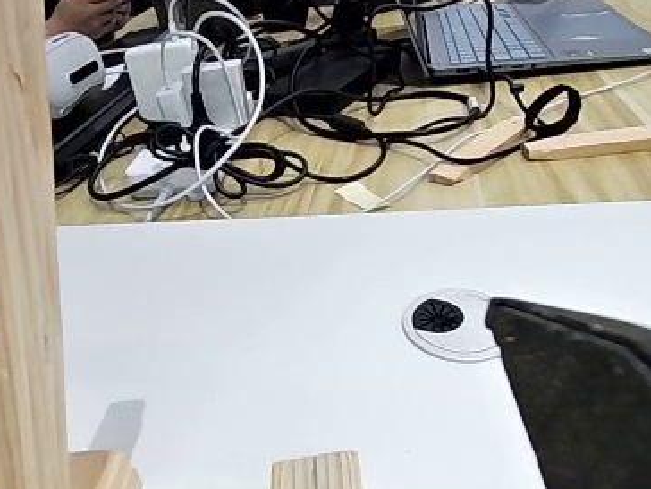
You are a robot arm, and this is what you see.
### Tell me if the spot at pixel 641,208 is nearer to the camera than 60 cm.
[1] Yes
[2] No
[1]

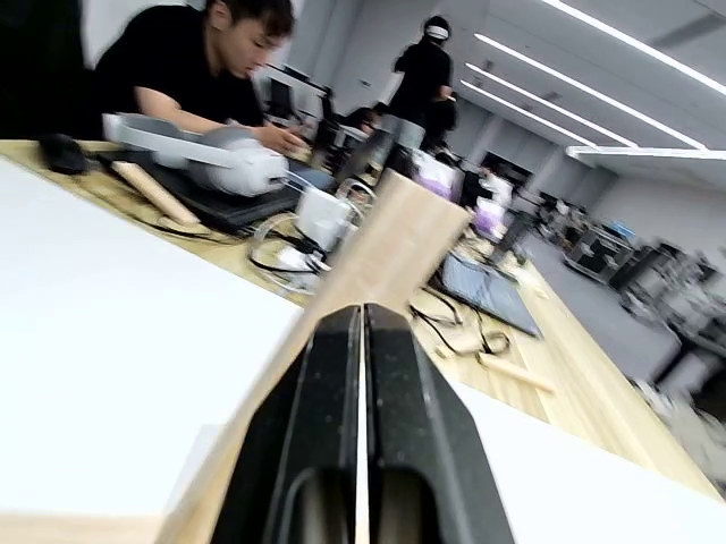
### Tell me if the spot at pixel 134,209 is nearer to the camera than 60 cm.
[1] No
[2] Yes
[2]

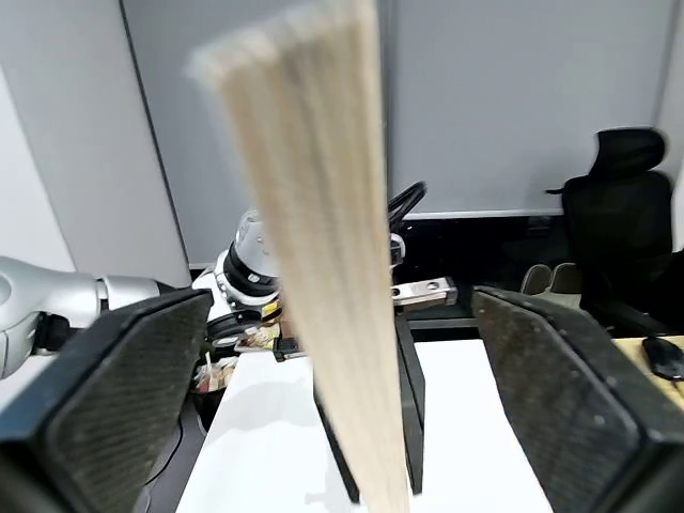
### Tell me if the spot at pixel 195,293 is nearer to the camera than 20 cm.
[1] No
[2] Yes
[2]

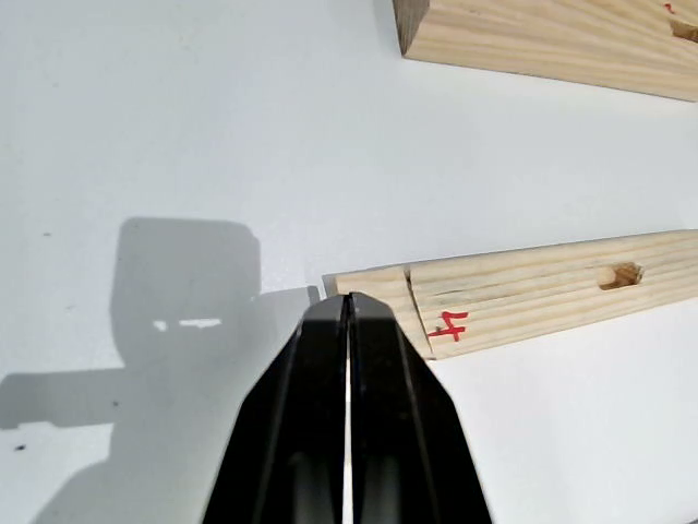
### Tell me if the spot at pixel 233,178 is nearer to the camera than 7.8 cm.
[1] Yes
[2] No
[2]

